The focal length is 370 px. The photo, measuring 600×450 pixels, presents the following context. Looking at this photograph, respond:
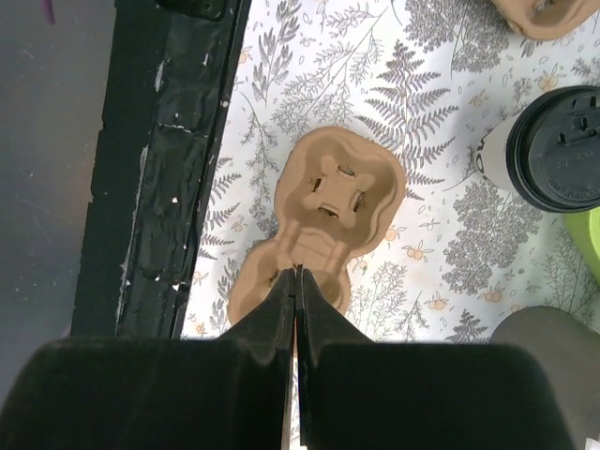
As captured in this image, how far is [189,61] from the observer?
14.86 inches

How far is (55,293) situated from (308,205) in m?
0.319

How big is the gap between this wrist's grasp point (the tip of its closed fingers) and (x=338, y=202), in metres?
0.223

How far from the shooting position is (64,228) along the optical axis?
41.4cm

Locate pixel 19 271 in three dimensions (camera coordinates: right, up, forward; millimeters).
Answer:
(-330, -50, 427)

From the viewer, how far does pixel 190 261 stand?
0.414 metres

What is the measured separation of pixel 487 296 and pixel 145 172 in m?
0.392

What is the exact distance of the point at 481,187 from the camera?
0.374m

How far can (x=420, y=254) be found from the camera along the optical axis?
0.389 metres

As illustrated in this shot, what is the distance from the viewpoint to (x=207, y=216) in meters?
0.399

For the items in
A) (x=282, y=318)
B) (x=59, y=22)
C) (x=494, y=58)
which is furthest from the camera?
(x=59, y=22)

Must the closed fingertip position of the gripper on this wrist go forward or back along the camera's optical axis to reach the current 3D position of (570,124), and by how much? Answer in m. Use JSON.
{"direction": "forward", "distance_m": 0.100}

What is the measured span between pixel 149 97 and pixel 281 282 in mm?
338

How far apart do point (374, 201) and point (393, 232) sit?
60mm

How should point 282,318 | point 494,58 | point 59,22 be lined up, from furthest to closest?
point 59,22 → point 494,58 → point 282,318

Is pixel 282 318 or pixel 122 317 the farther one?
pixel 122 317

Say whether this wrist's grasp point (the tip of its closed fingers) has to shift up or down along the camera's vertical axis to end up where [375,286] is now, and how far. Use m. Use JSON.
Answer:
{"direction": "down", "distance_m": 0.043}

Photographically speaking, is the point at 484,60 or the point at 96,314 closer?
the point at 484,60

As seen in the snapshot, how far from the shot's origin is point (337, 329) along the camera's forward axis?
0.281 ft

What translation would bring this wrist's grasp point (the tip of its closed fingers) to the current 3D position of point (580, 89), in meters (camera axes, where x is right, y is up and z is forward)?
(0.191, 0.114, 0.097)

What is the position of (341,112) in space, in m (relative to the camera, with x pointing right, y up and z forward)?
(0.042, 0.117, 0.372)

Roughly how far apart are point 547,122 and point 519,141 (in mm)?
20

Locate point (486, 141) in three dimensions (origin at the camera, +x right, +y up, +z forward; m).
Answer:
(0.168, 0.080, 0.332)

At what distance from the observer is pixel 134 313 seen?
427mm

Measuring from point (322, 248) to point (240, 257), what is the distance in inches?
4.43

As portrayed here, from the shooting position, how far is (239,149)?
385mm
